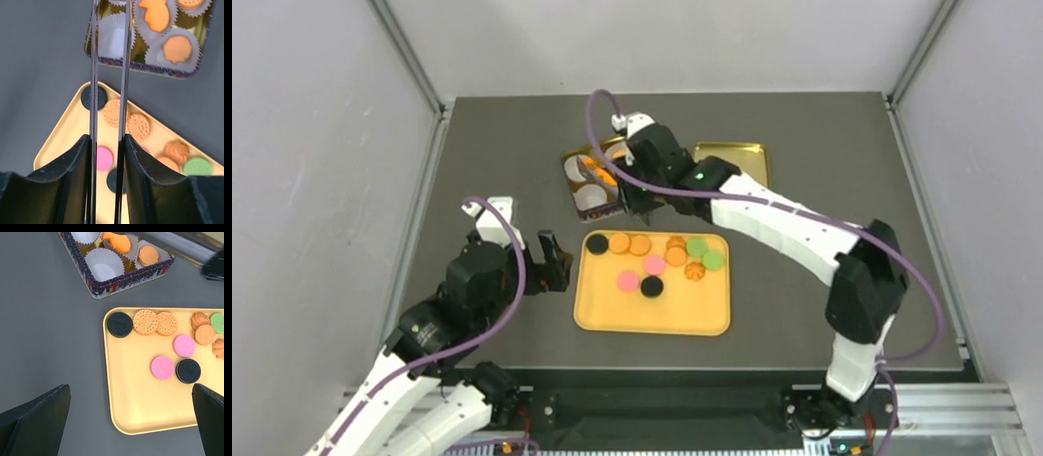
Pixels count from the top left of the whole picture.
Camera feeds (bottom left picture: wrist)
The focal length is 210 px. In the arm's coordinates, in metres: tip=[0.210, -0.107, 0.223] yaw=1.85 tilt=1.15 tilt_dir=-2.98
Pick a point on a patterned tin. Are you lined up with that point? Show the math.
Patterned tin: at (116, 283)
Spot straight below the gripper: (100, 406)
Offset right in the picture ≈ 0.015 m
Offset up in the picture ≈ 0.203 m
Picture right, in the arm's axes = (cos(yaw), sin(yaw)) = (cos(1.85), sin(1.85)) = (-0.276, 0.961)
Picture up, in the arm's axes = (-sin(yaw), cos(yaw)) = (-0.961, -0.276)
Move = offset right × picture right + offset up × picture up = 0.015 × (-0.276, 0.961) + 0.203 × (-0.961, -0.276) = (-0.199, -0.042) m
Target = tip + move = (0.210, -0.107) + (-0.199, -0.042) = (0.011, -0.149) m
Distance to move = √((-0.199)² + (-0.042)²) = 0.203 m
Lined up (within 0.02 m)? 0.203 ≥ 0.02, so no
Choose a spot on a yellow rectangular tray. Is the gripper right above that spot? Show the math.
Yellow rectangular tray: at (132, 416)
Spot straight below the gripper: (100, 406)
Offset right in the picture ≈ 0.056 m
Offset up in the picture ≈ -0.016 m
Picture right, in the arm's axes = (cos(yaw), sin(yaw)) = (cos(1.85), sin(1.85)) = (-0.276, 0.961)
Picture up, in the arm's axes = (-sin(yaw), cos(yaw)) = (-0.961, -0.276)
Move = offset right × picture right + offset up × picture up = 0.056 × (-0.276, 0.961) + (-0.016) × (-0.961, -0.276) = (0.000, 0.058) m
Target = tip + move = (0.210, -0.107) + (0.000, 0.058) = (0.210, -0.049) m
Distance to move = √(0.000² + 0.058²) = 0.058 m
Lined up (within 0.02 m)? 0.058 ≥ 0.02, so no
